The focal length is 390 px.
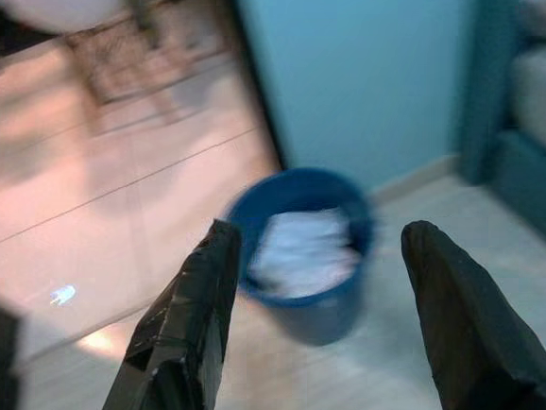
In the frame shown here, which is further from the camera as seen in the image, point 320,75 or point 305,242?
point 305,242

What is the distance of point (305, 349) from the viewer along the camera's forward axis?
0.836 metres

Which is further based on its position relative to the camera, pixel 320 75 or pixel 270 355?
pixel 270 355

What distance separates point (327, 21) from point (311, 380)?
68.6 cm

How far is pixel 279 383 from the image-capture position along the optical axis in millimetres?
812

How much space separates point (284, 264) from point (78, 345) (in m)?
0.578

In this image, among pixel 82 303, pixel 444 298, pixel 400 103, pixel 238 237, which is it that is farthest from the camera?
pixel 82 303

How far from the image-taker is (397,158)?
93.0 cm

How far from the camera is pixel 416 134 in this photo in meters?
0.897

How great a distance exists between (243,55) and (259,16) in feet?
0.243

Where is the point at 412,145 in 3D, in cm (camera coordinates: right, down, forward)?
(33.4, -14.4, 91.7)

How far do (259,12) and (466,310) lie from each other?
0.591 m

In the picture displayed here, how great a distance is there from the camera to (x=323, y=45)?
65.0 cm

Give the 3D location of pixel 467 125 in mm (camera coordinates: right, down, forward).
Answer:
(451, -185, 883)

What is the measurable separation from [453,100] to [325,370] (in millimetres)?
660

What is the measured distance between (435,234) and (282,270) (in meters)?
0.726

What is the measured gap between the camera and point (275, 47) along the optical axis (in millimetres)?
622

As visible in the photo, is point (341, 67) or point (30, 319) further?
point (30, 319)

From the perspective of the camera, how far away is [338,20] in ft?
2.049

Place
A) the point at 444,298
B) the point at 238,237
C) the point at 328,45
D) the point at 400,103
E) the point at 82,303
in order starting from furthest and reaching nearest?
1. the point at 82,303
2. the point at 400,103
3. the point at 328,45
4. the point at 238,237
5. the point at 444,298

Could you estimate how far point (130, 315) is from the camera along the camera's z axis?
98.9 centimetres

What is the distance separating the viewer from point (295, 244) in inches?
32.28

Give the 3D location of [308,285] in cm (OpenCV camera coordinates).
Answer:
(7.1, 16.1, 76.7)
